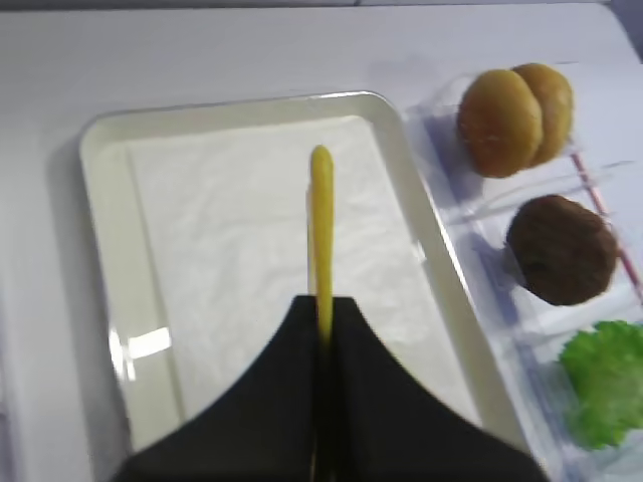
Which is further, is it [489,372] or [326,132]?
[326,132]

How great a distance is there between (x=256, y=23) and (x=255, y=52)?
0.032 m

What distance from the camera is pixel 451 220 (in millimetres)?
433

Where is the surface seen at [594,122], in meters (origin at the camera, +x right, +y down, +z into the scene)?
(0.300, -0.106, 0.548)

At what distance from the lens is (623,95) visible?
58.4 cm

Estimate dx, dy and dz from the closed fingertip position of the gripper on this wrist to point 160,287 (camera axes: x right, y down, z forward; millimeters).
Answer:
(-108, 18, 204)

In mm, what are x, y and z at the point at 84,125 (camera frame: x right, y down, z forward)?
(-168, -66, 351)

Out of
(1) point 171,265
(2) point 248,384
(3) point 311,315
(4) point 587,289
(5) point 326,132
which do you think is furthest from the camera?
(5) point 326,132

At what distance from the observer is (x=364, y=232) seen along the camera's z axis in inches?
15.55

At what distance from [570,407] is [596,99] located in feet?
1.151

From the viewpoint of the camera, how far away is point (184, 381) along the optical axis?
31.0 cm

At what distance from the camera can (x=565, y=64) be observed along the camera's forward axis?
56.6 cm

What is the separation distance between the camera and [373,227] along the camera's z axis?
0.399 m

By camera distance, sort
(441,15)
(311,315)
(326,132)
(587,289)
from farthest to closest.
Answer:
1. (441,15)
2. (326,132)
3. (587,289)
4. (311,315)

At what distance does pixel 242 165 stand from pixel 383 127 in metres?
0.134

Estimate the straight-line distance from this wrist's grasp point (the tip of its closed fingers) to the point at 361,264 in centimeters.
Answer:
26.4

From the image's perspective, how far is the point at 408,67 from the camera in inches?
18.90

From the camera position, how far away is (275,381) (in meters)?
0.079

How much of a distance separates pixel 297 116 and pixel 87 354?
0.758 feet

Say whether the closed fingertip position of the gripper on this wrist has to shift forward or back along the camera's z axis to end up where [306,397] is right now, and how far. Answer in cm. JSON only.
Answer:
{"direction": "back", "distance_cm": 4.7}

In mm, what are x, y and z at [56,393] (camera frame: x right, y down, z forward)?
(-153, 101, 286)

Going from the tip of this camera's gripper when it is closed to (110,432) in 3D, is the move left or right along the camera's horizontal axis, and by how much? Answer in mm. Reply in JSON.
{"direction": "left", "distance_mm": 124}

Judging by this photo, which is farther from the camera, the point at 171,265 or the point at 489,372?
the point at 489,372

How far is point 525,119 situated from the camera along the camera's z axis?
1.222 feet

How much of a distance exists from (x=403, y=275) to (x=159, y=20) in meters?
0.286

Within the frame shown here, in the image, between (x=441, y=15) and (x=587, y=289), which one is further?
(x=441, y=15)

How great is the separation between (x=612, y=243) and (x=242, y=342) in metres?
0.265
